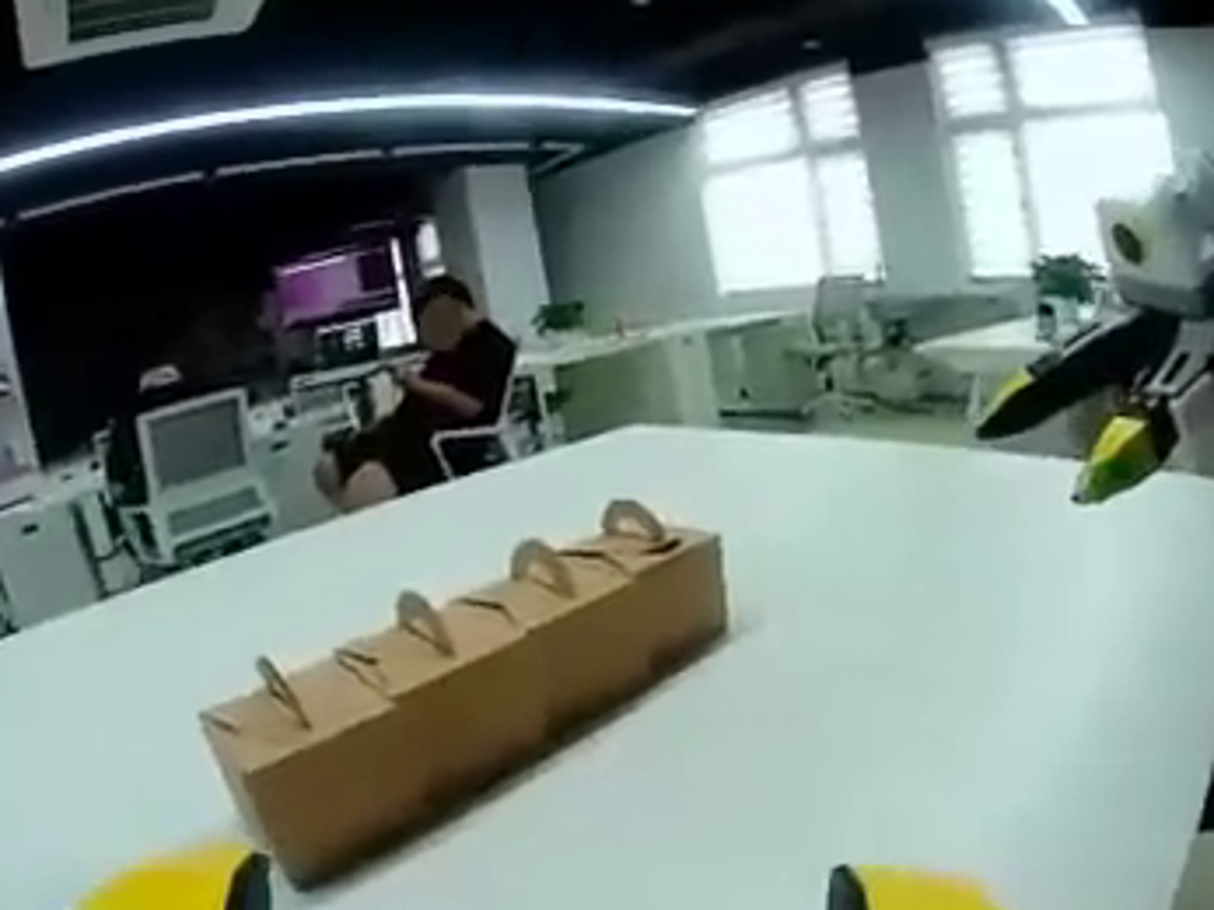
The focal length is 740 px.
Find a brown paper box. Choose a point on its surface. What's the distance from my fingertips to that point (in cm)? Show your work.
Where the fingertips would meet: pixel (518, 815), depth: about 12.4 cm
Brown paper box: pixel (456, 666), depth: about 42.0 cm
Ahead = object depth - fingertip depth = 42.0 - 12.4 = 29.6 cm
Right of the fingertips: about -4.1 cm
Down from the fingertips: about 2.8 cm
Straight-line distance = sqrt(ahead^2 + right^2 + down^2) = sqrt(29.6^2 + (-4.1)^2 + 2.8^2) = 30.0 cm
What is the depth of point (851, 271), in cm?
464.8
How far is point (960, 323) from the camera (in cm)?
408.0
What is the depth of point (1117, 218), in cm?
26.2
